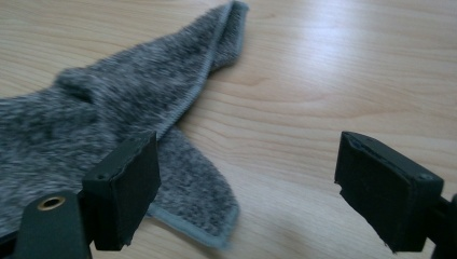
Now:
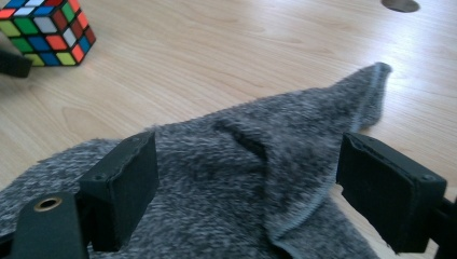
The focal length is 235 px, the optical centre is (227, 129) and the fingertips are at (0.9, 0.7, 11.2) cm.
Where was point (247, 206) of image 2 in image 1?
[96, 159]
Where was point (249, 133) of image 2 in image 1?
[76, 81]
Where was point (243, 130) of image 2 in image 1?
[71, 80]
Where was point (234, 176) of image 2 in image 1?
[75, 131]
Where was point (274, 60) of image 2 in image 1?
[147, 20]
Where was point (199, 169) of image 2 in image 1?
[28, 130]
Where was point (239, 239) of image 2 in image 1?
[73, 188]
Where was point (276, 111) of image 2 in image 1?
[126, 62]
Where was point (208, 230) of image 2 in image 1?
[38, 187]
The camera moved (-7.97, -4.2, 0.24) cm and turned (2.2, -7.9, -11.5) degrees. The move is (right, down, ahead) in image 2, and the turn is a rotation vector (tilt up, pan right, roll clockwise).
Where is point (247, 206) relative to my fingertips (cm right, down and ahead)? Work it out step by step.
Same point in image 1: (96, 159)
Lens distortion: small
Without the rotation = (96, 159) rotated by (-2.2, 7.9, 11.5) degrees = (131, 144)
Disparity in x = 131 - 247 = -116 px
Pixels from centre = 131 - 227 = -96 px
Depth = (focal length * move right - pixels from centre * move ahead) / disparity = (235 * (-7.97) - (-96) * 0.24) / (-116) = (-1872.95 - (-23.04)) / (-116) = -1849.91 / (-116) = 15.9 cm
Right of the camera = (x - centre x) * depth / focal length = (247 - 227) * 15.9 / 235 = 1.4 cm
Down from the camera = (y - centre y) * depth / focal length = (206 - 129) * 15.9 / 235 = 5.2 cm
From the fingertips = (right, down, depth) - fingertips = (1.4, 5.2, 15.9) - (0.9, 0.7, 11.2) = (0.5, 4.5, 4.7) cm
Is that point where the fingertips would close? no
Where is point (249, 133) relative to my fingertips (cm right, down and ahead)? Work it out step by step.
Same point in image 1: (76, 81)
Lens distortion: small
Without the rotation = (76, 81) rotated by (-2.2, 7.9, 11.5) degrees = (130, 70)
Disparity in x = 130 - 249 = -119 px
Pixels from centre = 130 - 227 = -97 px
Depth = (focal length * move right - pixels from centre * move ahead) / disparity = (235 * (-7.97) - (-97) * 0.24) / (-119) = (-1872.95 - (-23.28)) / (-119) = -1849.67 / (-119) = 15.5 cm
Right of the camera = (x - centre x) * depth / focal length = (249 - 227) * 15.5 / 235 = 1.5 cm
Down from the camera = (y - centre y) * depth / focal length = (133 - 129) * 15.5 / 235 = 0.3 cm
From the fingertips = (right, down, depth) - fingertips = (1.5, 0.3, 15.5) - (0.9, 0.7, 11.2) = (0.6, -0.4, 4.3) cm
Is that point where the fingertips would close? no
